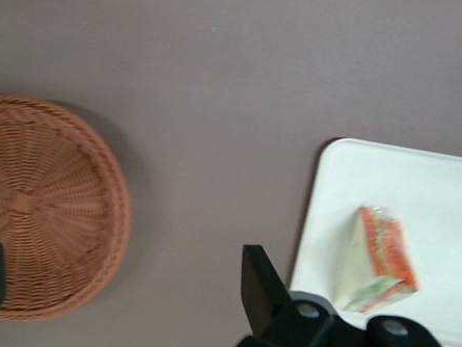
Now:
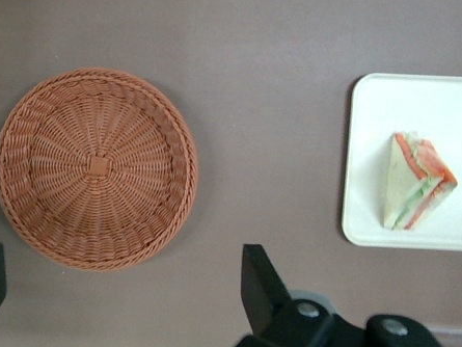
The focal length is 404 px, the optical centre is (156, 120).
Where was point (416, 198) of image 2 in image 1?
[371, 292]
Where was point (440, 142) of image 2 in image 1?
[411, 226]
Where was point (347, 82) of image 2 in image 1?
[316, 143]
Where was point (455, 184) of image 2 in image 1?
[414, 289]
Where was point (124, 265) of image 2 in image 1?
[37, 317]
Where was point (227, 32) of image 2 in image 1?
[187, 69]
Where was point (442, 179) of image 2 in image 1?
[402, 280]
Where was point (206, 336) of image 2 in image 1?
out of view
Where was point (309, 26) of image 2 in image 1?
[283, 73]
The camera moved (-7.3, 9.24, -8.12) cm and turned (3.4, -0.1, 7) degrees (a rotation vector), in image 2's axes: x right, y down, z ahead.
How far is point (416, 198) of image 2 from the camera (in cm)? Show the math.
In image 1: (371, 292)
Lens distortion: small
Without the rotation = (371, 292) rotated by (-3.4, 0.1, -7) degrees = (399, 293)
Disparity in y = 293 - 198 = 95 px
Pixels from centre = 293 - 120 = 173 px
Depth = (focal length * move down - pixels from centre * move ahead) / disparity = (404 * 9.24 - 173 * (-8.12)) / 95 = (3732.96 - (-1404.76)) / 95 = 5137.72 / 95 = 54.1 cm
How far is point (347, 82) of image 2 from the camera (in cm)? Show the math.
In image 1: (316, 143)
Lens distortion: small
Without the rotation = (316, 143) rotated by (-3.4, 0.1, -7) degrees = (320, 147)
Disparity in y = 147 - 82 = 65 px
Pixels from centre = 147 - 120 = 27 px
Depth = (focal length * move down - pixels from centre * move ahead) / disparity = (404 * 9.24 - 27 * (-8.12)) / 65 = (3732.96 - (-219.24)) / 65 = 3952.2 / 65 = 60.8 cm
